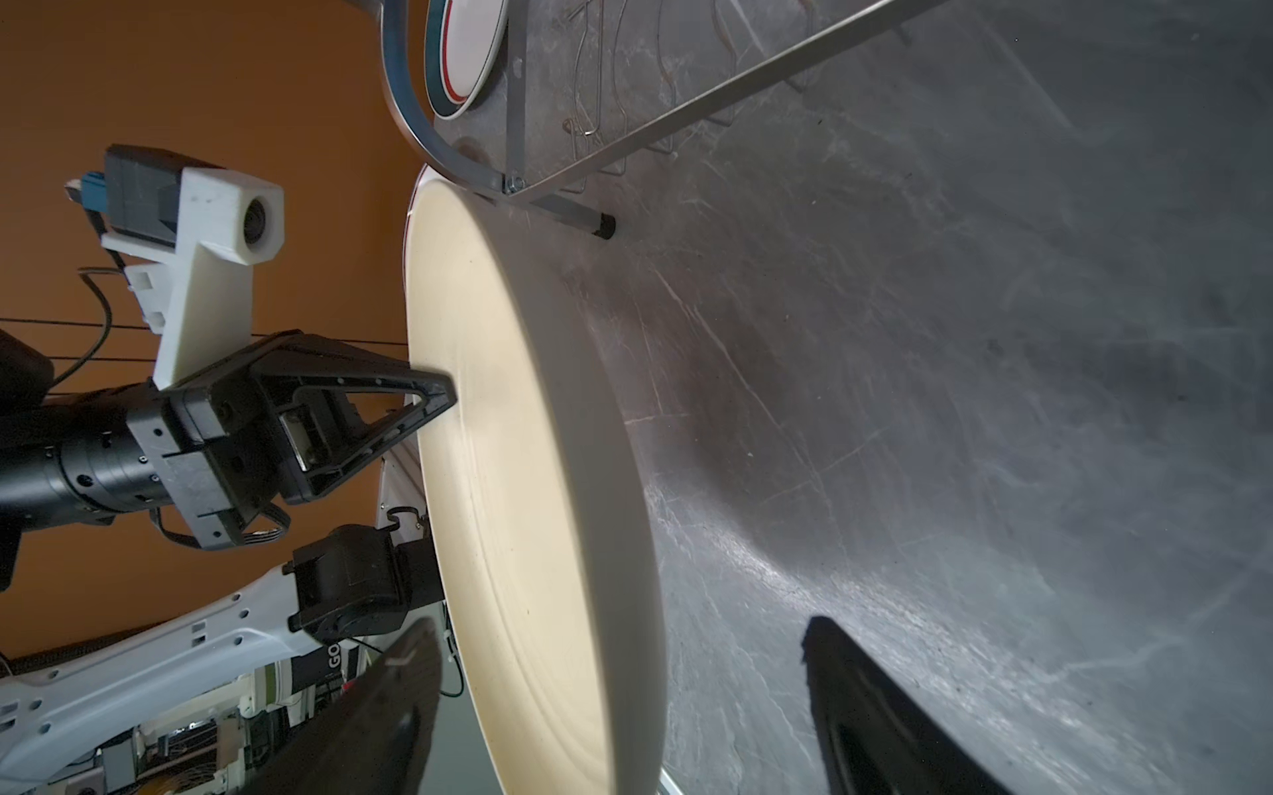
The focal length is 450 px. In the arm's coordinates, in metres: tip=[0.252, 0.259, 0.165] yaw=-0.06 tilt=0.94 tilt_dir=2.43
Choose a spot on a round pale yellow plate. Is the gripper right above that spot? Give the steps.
Round pale yellow plate: at (510, 550)
Spot straight below the gripper: (616, 640)
Error right in the picture ≈ -0.129 m
Error up in the picture ≈ -0.020 m (as if seen from straight overhead; perspective puts the point's pixel above the landing spot)
Picture right, in the arm's axes = (cos(yaw), sin(yaw)) = (cos(-0.06), sin(-0.06)) = (0.998, -0.060)
Picture up, in the arm's axes = (-sin(yaw), cos(yaw)) = (0.060, 0.998)
Move = error right · picture right + error up · picture up = -0.129 · (0.998, -0.060) + (-0.020) · (0.060, 0.998) = (-0.130, -0.012) m
New position = tip + move = (0.252, 0.259) + (-0.130, -0.012) = (0.122, 0.247) m
Length of the move = √((-0.130)² + (-0.012)²) = 0.131 m
Lined up (within 0.02 m)? 0.131 ≥ 0.02, so no
